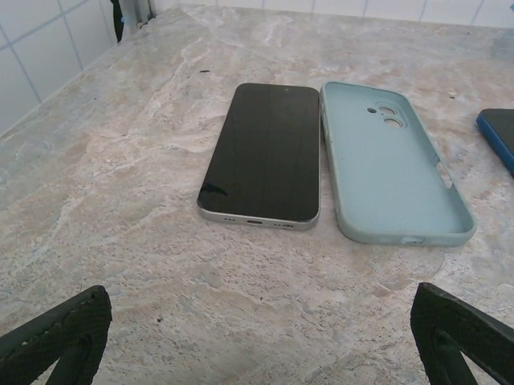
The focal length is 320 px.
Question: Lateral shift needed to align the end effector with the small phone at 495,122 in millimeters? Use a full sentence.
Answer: Relative to the jaws, the side-to-side position of the small phone at 495,122 is 178 millimeters to the right.

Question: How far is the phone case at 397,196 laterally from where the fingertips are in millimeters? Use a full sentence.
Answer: The left/right gap between the gripper fingers and the phone case at 397,196 measures 82 millimeters to the right.

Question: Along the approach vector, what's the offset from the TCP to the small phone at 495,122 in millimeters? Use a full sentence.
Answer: Depth-wise, along the approach, the small phone at 495,122 lies in front of the fingers by 165 millimeters.

